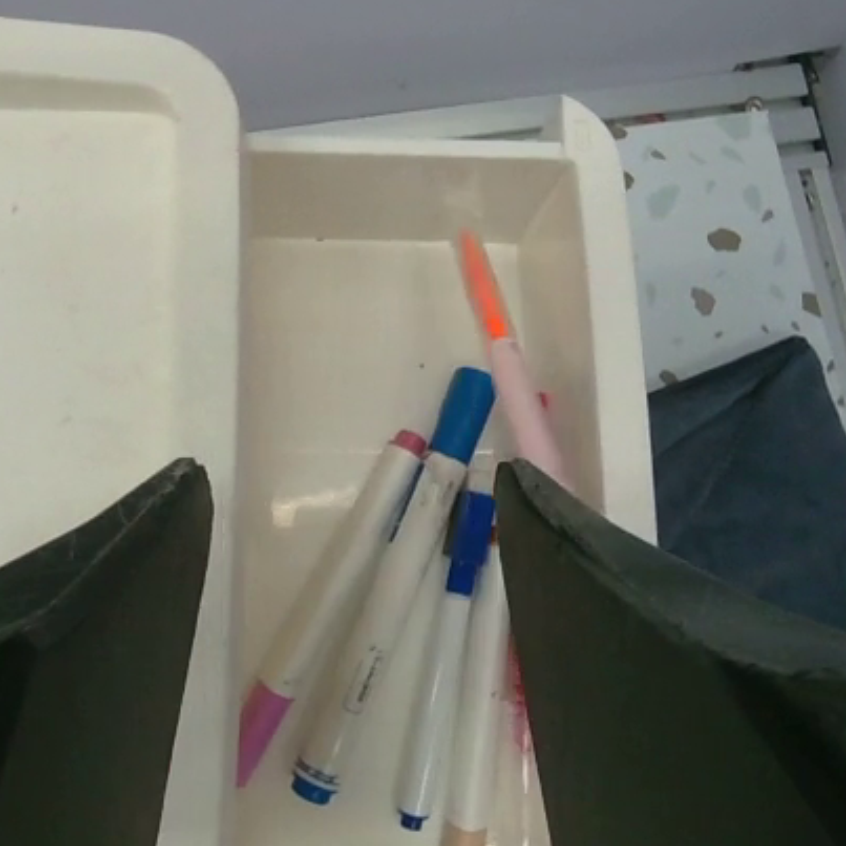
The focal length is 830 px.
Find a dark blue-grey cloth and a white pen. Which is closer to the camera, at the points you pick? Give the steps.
Dark blue-grey cloth: at (767, 506), depth: about 42.2 cm
White pen: at (469, 402), depth: about 26.7 cm
Comparison: 26.7 < 42.2
Closer to the camera: white pen
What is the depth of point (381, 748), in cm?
25.7
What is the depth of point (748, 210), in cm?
47.3
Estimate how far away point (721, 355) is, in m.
0.456
